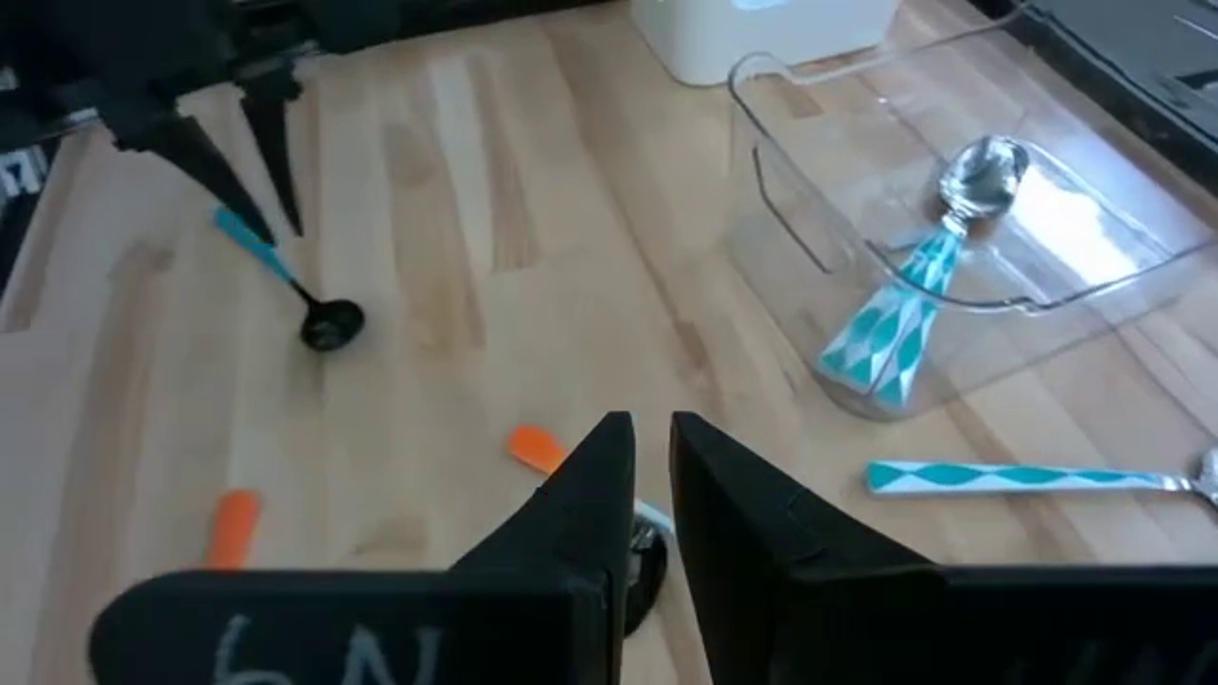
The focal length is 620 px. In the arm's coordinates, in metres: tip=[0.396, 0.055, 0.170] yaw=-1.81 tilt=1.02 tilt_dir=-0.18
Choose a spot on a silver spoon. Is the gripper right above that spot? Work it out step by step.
Silver spoon: at (895, 476)
Going straight down, the gripper lands at: (671, 645)
Error right in the image ~ 0.102 m
Error up in the image ~ 0.065 m
Image right, in the arm's axes = (cos(yaw), sin(yaw)) = (cos(-1.81), sin(-1.81)) = (-0.237, -0.972)
Image up, in the arm's axes = (-sin(yaw), cos(yaw)) = (0.972, -0.237)
Move = error right * image right + error up * image up = 0.102 * (-0.237, -0.972) + 0.065 * (0.972, -0.237) = (0.039, -0.115) m
Goal = tip + move = (0.396, 0.055) + (0.039, -0.115) = (0.435, -0.060) m
Distance to move = sqrt(0.039**2 + (-0.115)**2) = 0.121 m
Lined up (within 0.02 m)? 0.121 >= 0.02, so no
